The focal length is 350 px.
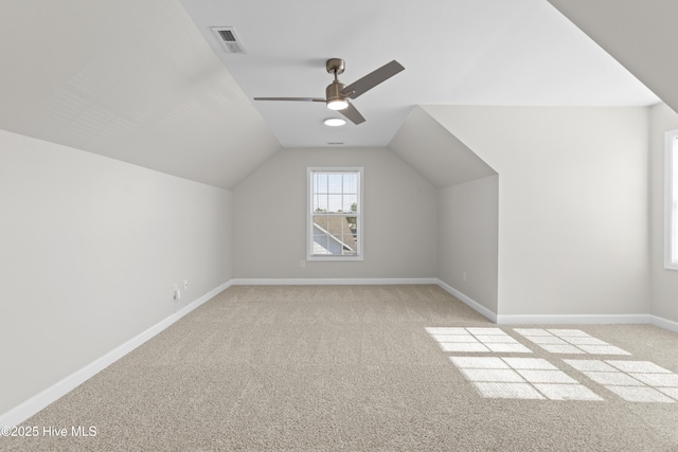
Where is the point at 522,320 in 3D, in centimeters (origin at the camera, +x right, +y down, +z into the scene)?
(207, 106, 389)

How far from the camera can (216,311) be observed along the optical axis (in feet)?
14.4

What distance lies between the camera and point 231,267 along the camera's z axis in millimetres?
6078

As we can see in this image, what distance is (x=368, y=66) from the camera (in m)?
2.82

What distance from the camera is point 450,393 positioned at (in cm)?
233

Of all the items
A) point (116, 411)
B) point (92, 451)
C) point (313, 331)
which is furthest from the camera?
point (313, 331)

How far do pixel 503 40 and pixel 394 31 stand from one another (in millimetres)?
799

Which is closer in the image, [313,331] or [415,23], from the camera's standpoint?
[415,23]

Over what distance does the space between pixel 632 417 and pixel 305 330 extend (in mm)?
2631

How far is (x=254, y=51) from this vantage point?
2.58 metres

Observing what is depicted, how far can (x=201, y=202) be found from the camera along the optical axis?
4.78m

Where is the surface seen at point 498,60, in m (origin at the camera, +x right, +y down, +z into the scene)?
(1.28, -1.33, 2.78)

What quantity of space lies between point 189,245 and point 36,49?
9.80 feet

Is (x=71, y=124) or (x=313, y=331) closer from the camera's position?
(x=71, y=124)

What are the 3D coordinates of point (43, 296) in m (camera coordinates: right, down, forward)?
(-1.83, 0.44, 2.15)

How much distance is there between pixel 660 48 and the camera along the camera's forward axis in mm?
1392

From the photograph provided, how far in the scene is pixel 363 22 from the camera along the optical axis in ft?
7.35

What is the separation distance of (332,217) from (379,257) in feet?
3.69

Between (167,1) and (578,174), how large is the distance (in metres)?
4.17

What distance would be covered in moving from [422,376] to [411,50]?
96.2 inches

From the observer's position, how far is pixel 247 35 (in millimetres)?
2355

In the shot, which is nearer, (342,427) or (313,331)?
(342,427)

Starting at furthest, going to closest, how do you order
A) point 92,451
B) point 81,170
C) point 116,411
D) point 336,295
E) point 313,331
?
point 336,295
point 313,331
point 81,170
point 116,411
point 92,451
